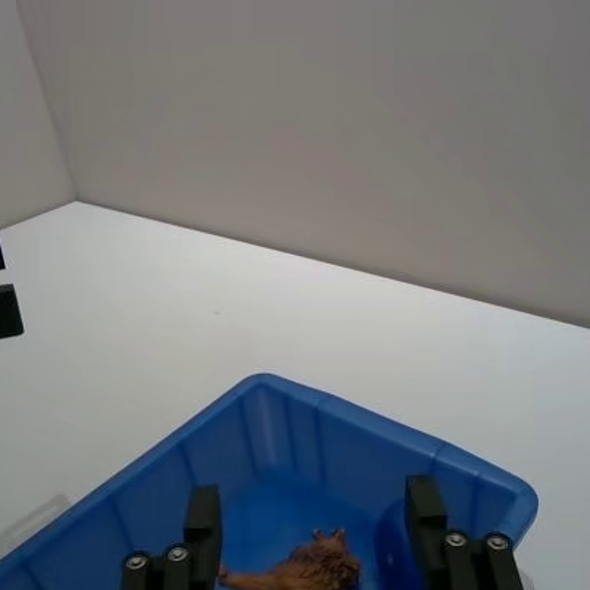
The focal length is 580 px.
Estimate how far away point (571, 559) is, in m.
0.311
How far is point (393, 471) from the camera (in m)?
0.309
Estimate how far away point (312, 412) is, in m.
0.333
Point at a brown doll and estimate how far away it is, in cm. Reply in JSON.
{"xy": [300, 589], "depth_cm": 26.3}
